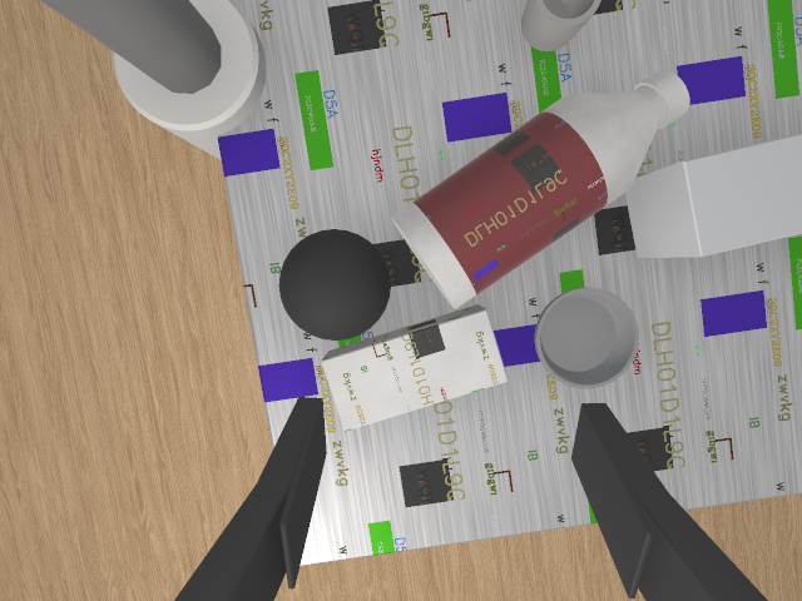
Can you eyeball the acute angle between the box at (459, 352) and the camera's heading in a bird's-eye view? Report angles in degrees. 73°
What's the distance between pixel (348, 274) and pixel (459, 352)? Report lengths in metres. 0.085 m
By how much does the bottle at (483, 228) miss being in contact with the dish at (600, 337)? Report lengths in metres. 0.034 m
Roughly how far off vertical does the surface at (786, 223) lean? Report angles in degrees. 90°
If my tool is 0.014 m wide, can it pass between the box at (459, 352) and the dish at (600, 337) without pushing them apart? yes
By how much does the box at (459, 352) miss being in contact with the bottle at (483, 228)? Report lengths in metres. 0.006 m
